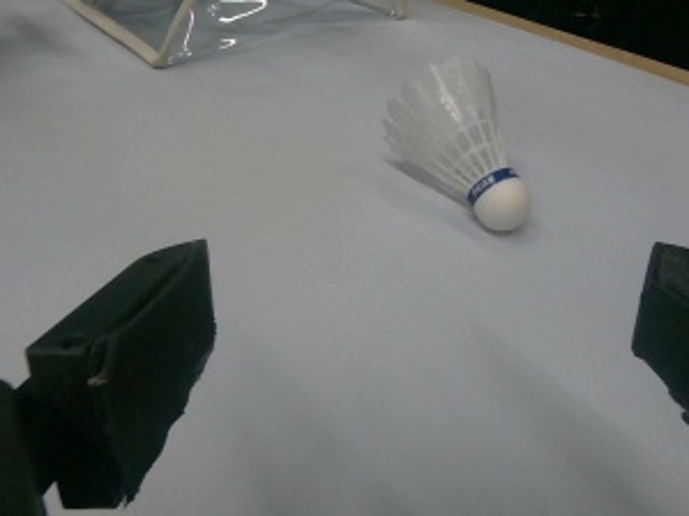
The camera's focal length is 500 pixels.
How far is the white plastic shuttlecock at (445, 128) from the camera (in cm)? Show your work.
Physical size ≈ 7.1 cm
Endpoints: (427, 74), (475, 216)
Apparent size = √((475 - 427)² + (216 - 74)²) = 150 px
Depth = focal length × physical size / apparent size = 500 × 7.1 / 150 = 23.7 cm
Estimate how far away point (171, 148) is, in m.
0.277
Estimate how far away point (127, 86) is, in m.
0.335
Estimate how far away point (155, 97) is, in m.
0.323
